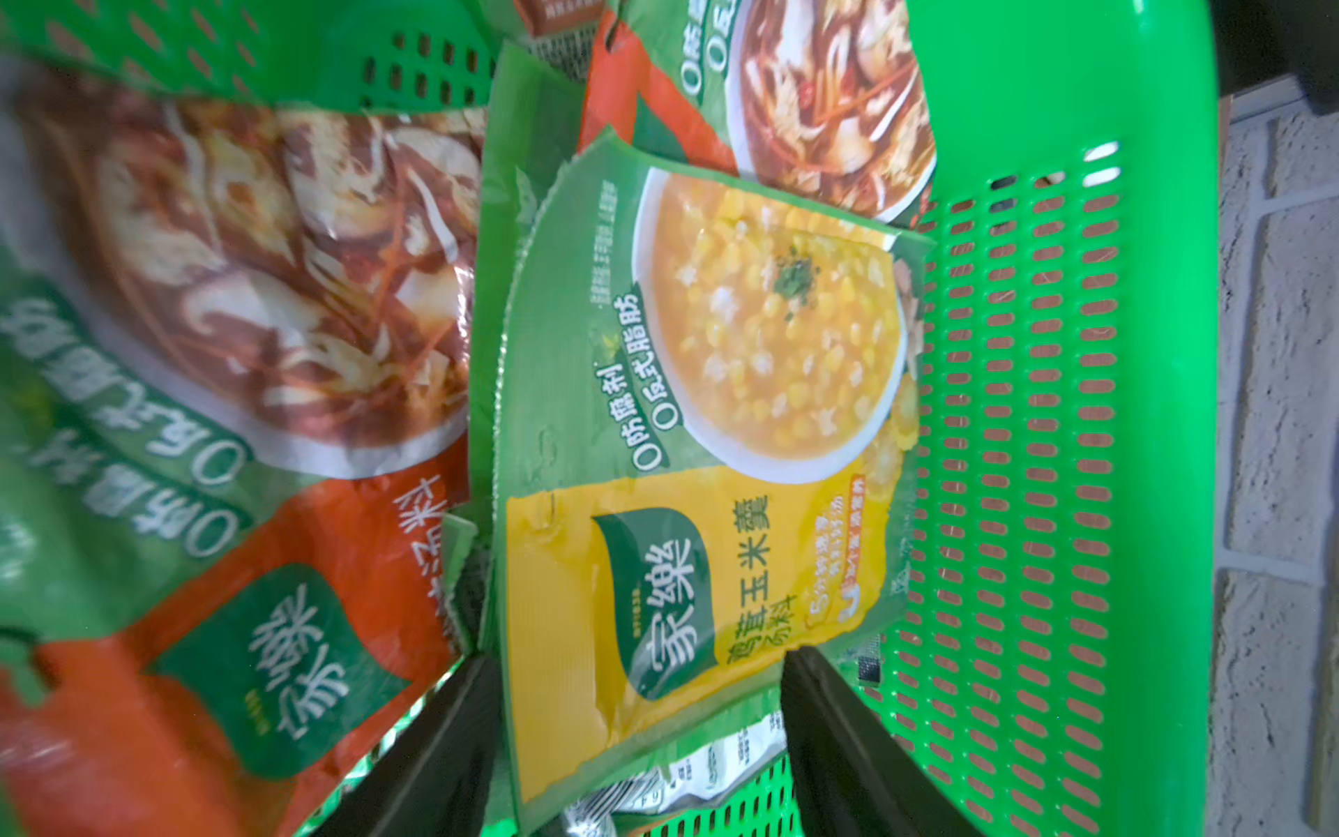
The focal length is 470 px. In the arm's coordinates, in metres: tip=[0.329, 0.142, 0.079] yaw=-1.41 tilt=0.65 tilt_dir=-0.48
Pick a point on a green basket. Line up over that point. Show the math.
Green basket: pixel (1043, 695)
Where the gripper would land: (643, 669)
Gap right in the image: about 0.138 m
Gap up in the image: about -0.029 m
Image right, in the arm's axes = (cos(yaw), sin(yaw)) = (cos(-1.41), sin(-1.41)) = (0.160, -0.987)
Image up, in the arm's axes = (-sin(yaw), cos(yaw)) = (0.987, 0.160)
Move = gap right * image right + gap up * image up = 0.138 * (0.160, -0.987) + (-0.029) * (0.987, 0.160) = (-0.007, -0.141) m
Target = tip + move = (0.329, 0.142) + (-0.007, -0.141) = (0.322, 0.001) m
Distance to move = sqrt((-0.007)^2 + (-0.141)^2) = 0.141 m
Lined up to begin with (within 0.02 m)? 0.141 >= 0.02, so no
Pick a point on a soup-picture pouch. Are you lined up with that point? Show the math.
Soup-picture pouch: pixel (708, 411)
Where the gripper would land: (643, 669)
Gap right in the image: about 0.017 m
Gap up in the image: about 0.052 m
Image right, in the arm's axes = (cos(yaw), sin(yaw)) = (cos(-1.41), sin(-1.41)) = (0.160, -0.987)
Image up, in the arm's axes = (-sin(yaw), cos(yaw)) = (0.987, 0.160)
Move = gap right * image right + gap up * image up = 0.017 * (0.160, -0.987) + 0.052 * (0.987, 0.160) = (0.054, -0.008) m
Target = tip + move = (0.329, 0.142) + (0.054, -0.008) = (0.383, 0.134) m
Distance to move = sqrt(0.054^2 + (-0.008)^2) = 0.055 m
Lined up (within 0.02 m)? 0.055 >= 0.02, so no
